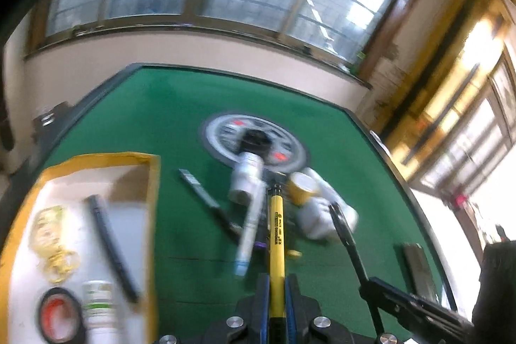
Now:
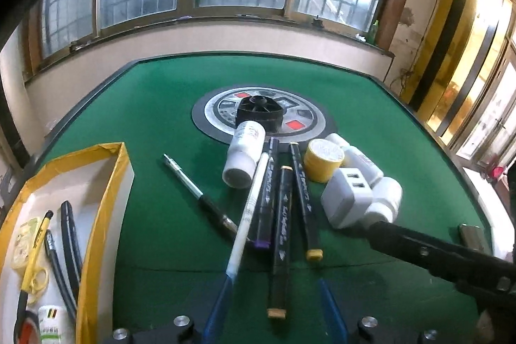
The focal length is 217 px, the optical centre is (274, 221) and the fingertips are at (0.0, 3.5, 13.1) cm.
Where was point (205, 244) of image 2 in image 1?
[217, 242]
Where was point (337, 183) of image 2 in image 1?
[310, 207]
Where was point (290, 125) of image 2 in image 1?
[276, 156]
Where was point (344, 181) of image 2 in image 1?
[315, 207]
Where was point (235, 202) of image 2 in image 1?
[238, 213]
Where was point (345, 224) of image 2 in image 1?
[313, 235]
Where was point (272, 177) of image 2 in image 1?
[265, 199]
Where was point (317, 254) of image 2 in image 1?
[294, 254]
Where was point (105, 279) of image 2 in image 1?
[151, 267]
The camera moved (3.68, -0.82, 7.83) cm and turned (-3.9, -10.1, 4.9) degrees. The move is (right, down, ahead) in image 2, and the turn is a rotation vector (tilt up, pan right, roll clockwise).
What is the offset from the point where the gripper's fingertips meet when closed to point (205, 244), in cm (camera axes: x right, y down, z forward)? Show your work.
In image 1: (217, 242)
Lens distortion: small
Corrected for the turn = (217, 242) rotated by (3.9, 10.1, -4.9) degrees = (258, 230)
Shift in x = 258 - 205 = 53 px
Pixels from centre = 258 - 274 = -16 px
Depth = (focal length × move right - pixels from centre × move ahead) / shift = (217 × 3.68 - (-16) × 7.83) / 53 = (798.56 - (-125.28)) / 53 = 923.84 / 53 = 17.4 cm
Right of the camera ≈ -5.8 cm
Down from the camera ≈ 1.9 cm
Offset = (right, down, depth) - fingertips = (-5.8, 1.9, 17.4) - (0.0, 3.5, 13.1) = (-5.8, -1.6, 4.3) cm
Would closing now pinch that exact spot? no
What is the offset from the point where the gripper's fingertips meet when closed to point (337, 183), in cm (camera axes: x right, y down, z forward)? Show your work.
In image 1: (310, 207)
Lens distortion: too large to triangulate
Depth ≈ 17.8 cm
Right of the camera ≈ 5.4 cm
Down from the camera ≈ -3.3 cm
Offset = (right, down, depth) - fingertips = (5.4, -3.3, 17.8) - (0.0, 3.5, 13.1) = (5.4, -6.8, 4.7) cm
Would closing now pinch that exact spot? no
